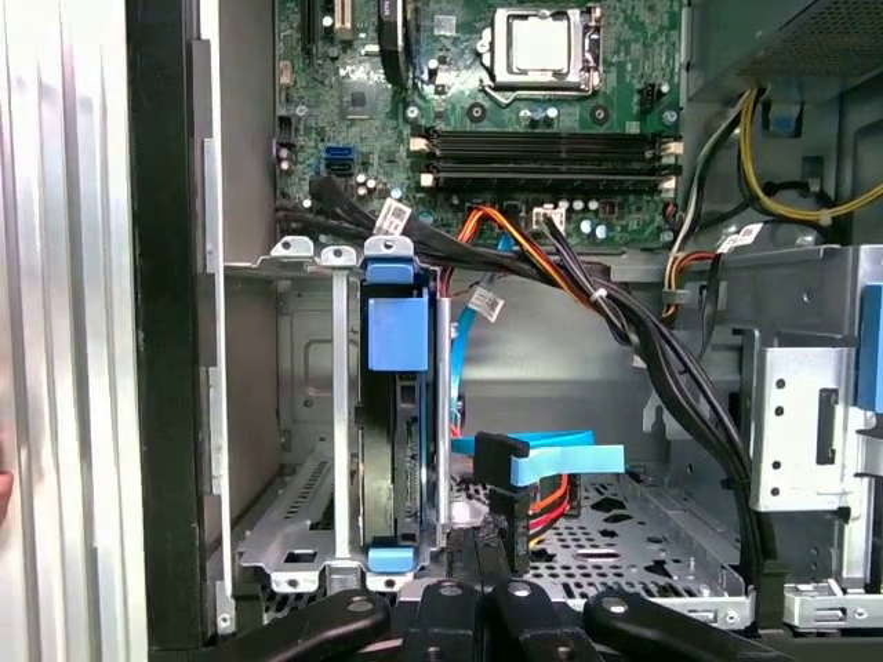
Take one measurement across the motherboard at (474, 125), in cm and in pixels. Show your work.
Real size: about 24.1 cm
Edge pixels: (278, 125), (678, 125)
Size in pixels = 678 - 278 = 400 px
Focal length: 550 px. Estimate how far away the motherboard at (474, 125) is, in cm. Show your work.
Distance from the camera = focal length * real size / size in pixels = 550 * 24.1 / 400 = 33.1 cm
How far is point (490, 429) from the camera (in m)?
0.359
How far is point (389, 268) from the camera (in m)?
0.189
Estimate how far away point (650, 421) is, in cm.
30.1
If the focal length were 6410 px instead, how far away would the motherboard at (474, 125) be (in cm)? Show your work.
Distance from the camera = focal length * real size / size in pixels = 6410 * 24.1 / 400 = 386.2 cm
